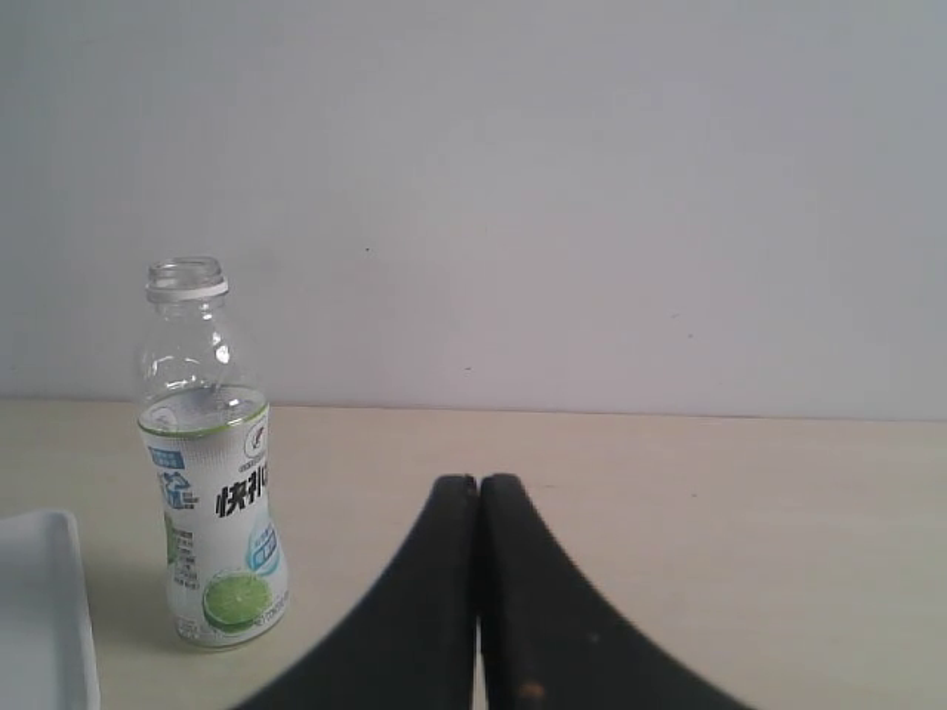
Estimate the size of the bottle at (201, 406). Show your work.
Physical size ~ 22.8 cm
Edges: (177, 259), (241, 640)
Size in the image = sqrt((241 - 177)**2 + (640 - 259)**2) = 386 px
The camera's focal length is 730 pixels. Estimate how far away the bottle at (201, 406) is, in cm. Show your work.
Depth = focal length * physical size / size in the image = 730 * 22.8 / 386 = 43.1 cm
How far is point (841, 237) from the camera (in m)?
0.658
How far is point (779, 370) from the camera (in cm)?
70.9
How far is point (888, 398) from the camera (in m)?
0.705
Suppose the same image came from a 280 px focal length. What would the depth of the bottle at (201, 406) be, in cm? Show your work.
Depth = focal length * physical size / size in the image = 280 * 22.8 / 386 = 16.5 cm
